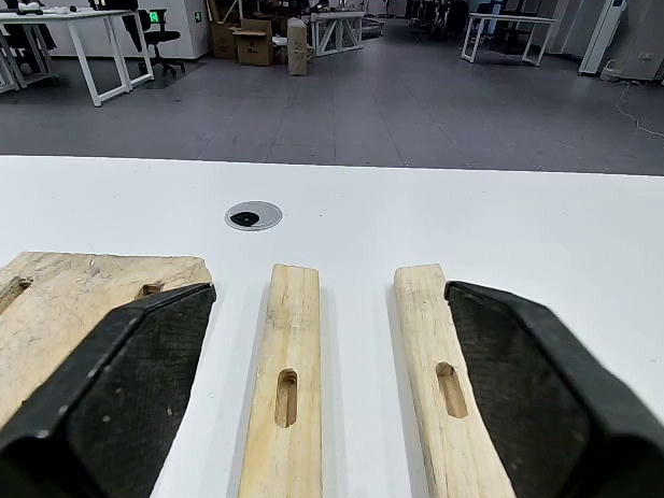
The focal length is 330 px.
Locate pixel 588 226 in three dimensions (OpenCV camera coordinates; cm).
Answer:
(27.4, -2.4, 35.1)

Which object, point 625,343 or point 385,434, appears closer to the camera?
point 385,434

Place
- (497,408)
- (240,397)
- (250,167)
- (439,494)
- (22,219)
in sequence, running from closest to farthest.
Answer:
1. (497,408)
2. (439,494)
3. (240,397)
4. (22,219)
5. (250,167)

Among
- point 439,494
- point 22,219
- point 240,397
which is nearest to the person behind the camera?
point 439,494

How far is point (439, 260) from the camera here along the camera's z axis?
296mm

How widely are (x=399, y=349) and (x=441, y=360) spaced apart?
35 millimetres

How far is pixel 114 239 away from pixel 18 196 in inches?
6.32

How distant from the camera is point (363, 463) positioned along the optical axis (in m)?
0.16

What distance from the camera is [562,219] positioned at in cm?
36.0

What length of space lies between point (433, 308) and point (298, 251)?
5.29 inches

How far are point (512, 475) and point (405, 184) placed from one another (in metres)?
0.38

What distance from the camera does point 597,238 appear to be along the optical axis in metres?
0.33

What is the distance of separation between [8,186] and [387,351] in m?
0.46

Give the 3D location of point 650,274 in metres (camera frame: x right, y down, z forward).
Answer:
(0.286, 0.023, 0.289)

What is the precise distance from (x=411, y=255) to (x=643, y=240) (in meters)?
0.25

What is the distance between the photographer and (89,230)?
0.32 m

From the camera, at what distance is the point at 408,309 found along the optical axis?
220 millimetres

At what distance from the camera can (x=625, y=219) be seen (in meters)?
0.36

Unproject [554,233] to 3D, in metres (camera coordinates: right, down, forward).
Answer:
(0.229, -0.015, 0.338)

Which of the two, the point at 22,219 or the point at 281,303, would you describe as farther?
the point at 22,219

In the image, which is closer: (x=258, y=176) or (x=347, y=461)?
(x=347, y=461)

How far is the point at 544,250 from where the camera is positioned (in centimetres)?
31.5

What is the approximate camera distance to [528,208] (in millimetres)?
378
